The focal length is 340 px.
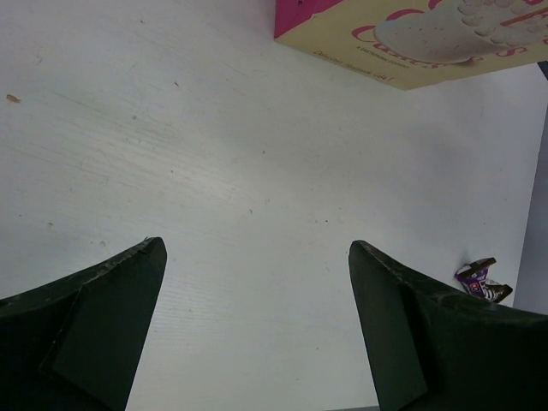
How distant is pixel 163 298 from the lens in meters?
0.26

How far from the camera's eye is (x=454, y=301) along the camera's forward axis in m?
0.08

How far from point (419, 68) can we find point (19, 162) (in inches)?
14.15

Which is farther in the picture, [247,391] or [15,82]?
[247,391]

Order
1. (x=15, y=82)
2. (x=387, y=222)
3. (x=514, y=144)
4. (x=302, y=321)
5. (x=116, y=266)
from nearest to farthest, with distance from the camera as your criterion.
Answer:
1. (x=116, y=266)
2. (x=15, y=82)
3. (x=302, y=321)
4. (x=387, y=222)
5. (x=514, y=144)

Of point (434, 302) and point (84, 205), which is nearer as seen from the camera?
point (434, 302)

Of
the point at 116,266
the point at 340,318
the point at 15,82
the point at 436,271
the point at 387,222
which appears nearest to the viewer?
the point at 116,266

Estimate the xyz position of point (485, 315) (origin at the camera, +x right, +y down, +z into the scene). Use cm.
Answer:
(4.2, 2.1, 6.5)

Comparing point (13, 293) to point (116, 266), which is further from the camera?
point (13, 293)

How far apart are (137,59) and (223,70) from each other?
0.07 metres

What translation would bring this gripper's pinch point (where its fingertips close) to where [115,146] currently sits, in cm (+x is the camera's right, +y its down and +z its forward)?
(-10.3, -6.1, 8.8)

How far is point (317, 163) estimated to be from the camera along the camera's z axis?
348 mm

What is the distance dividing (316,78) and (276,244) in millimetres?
172

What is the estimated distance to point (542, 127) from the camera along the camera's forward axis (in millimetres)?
708

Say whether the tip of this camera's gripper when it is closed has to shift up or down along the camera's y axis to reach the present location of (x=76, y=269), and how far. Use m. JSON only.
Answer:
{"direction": "down", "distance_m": 0.025}

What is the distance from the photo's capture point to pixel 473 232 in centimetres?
55.5

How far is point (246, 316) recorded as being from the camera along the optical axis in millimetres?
310

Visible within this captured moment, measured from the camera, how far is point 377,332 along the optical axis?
0.366ft

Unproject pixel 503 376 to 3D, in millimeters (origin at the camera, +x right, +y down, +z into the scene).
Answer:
(40, 28, 56)

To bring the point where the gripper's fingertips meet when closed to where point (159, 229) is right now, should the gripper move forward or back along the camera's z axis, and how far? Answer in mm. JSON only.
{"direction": "forward", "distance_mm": 110}

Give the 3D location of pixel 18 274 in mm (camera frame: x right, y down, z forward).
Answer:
(-157, 41, 210)

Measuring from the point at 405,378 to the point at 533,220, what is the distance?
0.84m

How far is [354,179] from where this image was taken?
15.06 inches

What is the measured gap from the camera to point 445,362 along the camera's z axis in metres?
0.07

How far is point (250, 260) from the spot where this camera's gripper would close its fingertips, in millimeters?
163

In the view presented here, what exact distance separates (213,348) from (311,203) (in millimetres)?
167

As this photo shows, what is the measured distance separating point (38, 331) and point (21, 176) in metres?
0.18
